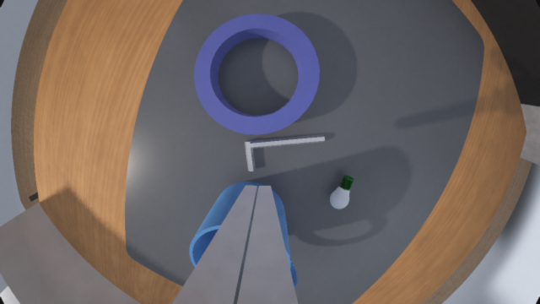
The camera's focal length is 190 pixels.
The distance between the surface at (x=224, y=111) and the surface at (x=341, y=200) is 13.6 cm.
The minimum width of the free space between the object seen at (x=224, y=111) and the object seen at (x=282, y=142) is 0.8 cm.
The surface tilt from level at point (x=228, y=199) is 88 deg.
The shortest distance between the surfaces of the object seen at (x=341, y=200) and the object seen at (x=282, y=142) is 4.0 cm.
